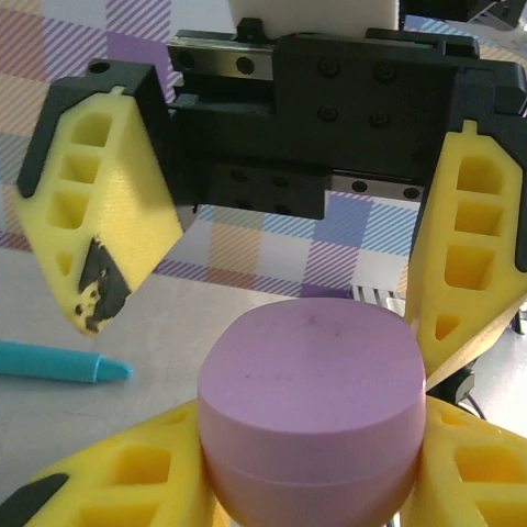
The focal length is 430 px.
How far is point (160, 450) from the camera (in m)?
0.07
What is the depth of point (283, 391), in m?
0.07
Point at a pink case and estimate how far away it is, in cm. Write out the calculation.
Position in the image: (312, 373)
Opposite edges: (198, 412), (424, 412)
Size in the image = 424 − 198 = 226 px
Physical size ≈ 3.6 cm
Depth = focal length × physical size ÷ size in the image = 430 × 3.6 ÷ 226 = 6.8 cm
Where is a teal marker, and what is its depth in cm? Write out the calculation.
Position in the image: (42, 360)
Opposite edges: (47, 379), (50, 347)
Size in the image = √((50 − 47)² + (379 − 347)²) = 32 px
Physical size ≈ 3.4 cm
Depth = focal length × physical size ÷ size in the image = 430 × 3.4 ÷ 32 = 45.7 cm
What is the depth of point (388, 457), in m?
0.06
